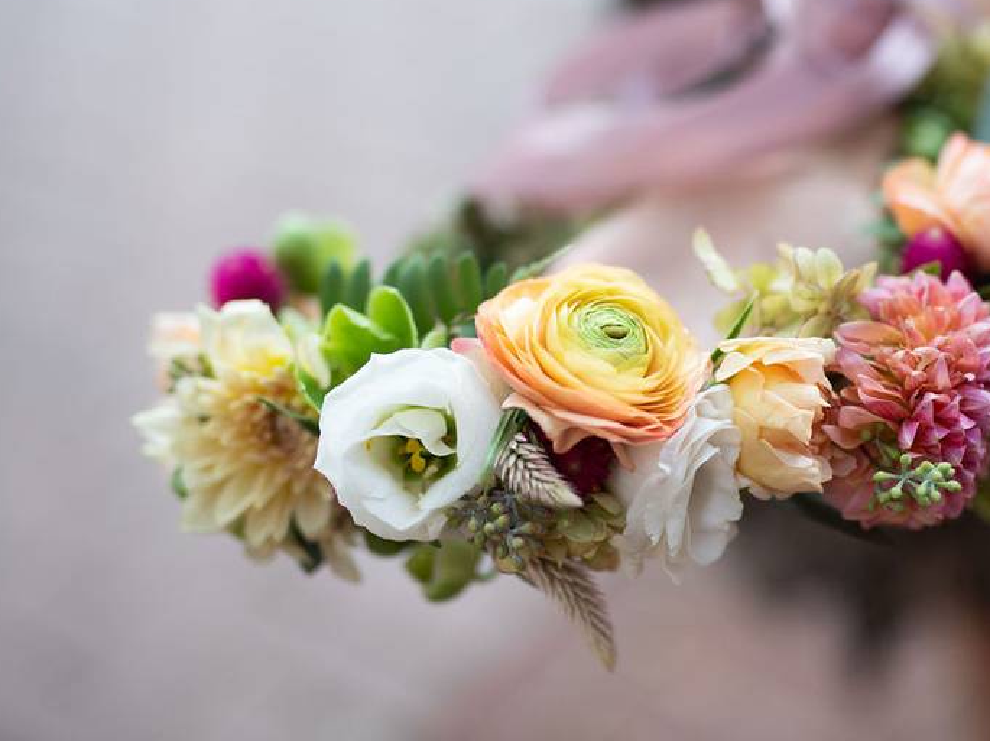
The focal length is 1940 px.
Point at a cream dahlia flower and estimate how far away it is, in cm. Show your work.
Location: (247, 442)
Edges: (201, 309), (285, 549)
Size in pixels = sqrt((285 - 201)^2 + (549 - 309)^2) = 254 px
Actual size ≈ 5.6 cm
Distance from the camera = focal length * actual size / size in pixels = 1940 * 5.6 / 254 = 42.8 cm
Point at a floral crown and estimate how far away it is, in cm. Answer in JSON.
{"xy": [662, 412], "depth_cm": 39.0}
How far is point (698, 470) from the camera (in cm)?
40.1
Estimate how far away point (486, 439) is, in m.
0.389
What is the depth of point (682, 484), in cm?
39.1
